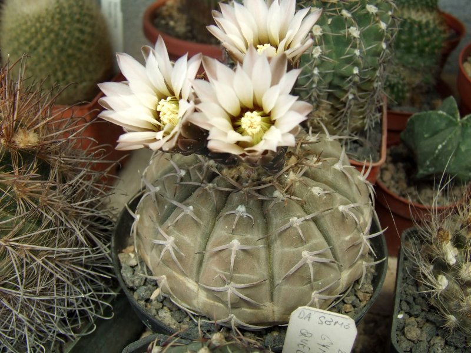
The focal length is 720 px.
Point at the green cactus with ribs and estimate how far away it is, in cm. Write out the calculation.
Position in the image: (255, 233)
Opposite edges: (135, 242), (378, 233)
Apparent size = sqrt((378 - 135)^2 + (242 - 233)^2) = 243 px
True size: about 7.5 cm
Distance from the camera = focal length * true size / apparent size = 720 * 7.5 / 243 = 22.2 cm
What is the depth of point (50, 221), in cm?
24.3
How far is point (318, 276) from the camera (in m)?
0.22
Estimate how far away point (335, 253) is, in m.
0.22
